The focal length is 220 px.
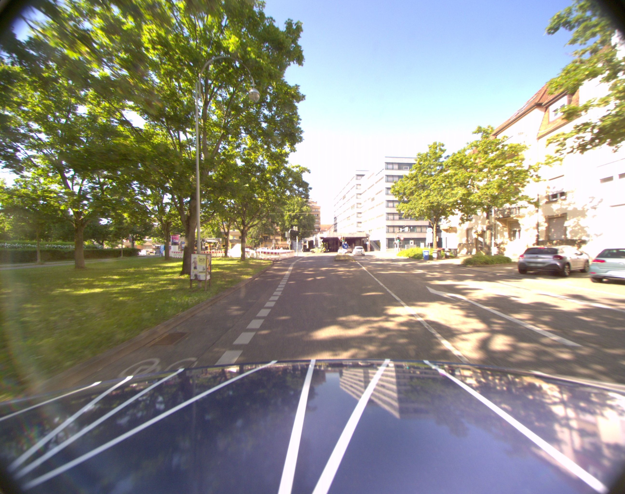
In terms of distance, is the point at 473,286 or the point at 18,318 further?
the point at 473,286

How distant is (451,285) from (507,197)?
11.2 metres

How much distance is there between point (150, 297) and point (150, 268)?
12401mm

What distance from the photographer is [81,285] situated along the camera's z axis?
378 inches

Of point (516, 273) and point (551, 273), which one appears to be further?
point (516, 273)

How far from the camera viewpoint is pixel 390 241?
6579cm

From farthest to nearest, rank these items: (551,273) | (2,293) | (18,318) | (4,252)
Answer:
(4,252) > (551,273) > (2,293) > (18,318)

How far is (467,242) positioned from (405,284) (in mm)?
28726

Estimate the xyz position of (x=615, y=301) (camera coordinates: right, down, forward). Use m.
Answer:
(9.28, 1.59, 6.74)

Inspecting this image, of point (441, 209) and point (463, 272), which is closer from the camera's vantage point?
point (463, 272)

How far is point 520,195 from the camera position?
17998 mm

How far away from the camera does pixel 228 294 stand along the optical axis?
24.8 ft

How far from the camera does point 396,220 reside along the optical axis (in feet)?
215

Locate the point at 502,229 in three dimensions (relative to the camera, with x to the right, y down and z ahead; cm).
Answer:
(2111, -228, 2452)

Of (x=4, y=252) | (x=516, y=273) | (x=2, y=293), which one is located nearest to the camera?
(x=2, y=293)

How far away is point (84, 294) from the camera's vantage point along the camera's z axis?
7564 mm

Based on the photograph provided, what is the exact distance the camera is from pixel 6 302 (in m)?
6.67

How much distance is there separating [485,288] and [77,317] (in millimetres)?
12792

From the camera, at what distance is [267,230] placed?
6988 centimetres

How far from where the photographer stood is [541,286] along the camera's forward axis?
9087mm

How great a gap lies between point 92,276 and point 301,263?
1467 cm

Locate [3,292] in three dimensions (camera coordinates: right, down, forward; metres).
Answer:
(-11.71, 1.61, 8.29)

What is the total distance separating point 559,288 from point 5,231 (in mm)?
84363
